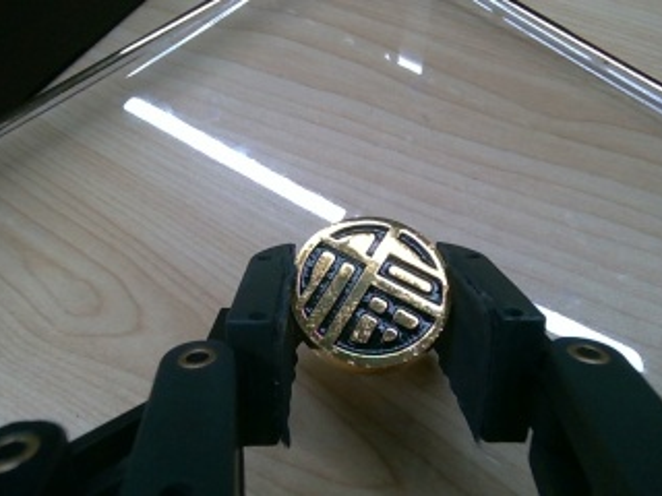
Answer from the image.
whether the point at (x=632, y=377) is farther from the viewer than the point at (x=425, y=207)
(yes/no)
no

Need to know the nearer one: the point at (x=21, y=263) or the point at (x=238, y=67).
point at (x=21, y=263)

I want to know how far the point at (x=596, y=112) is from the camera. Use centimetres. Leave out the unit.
15.0

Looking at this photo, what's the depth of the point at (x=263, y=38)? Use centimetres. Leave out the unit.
17.4

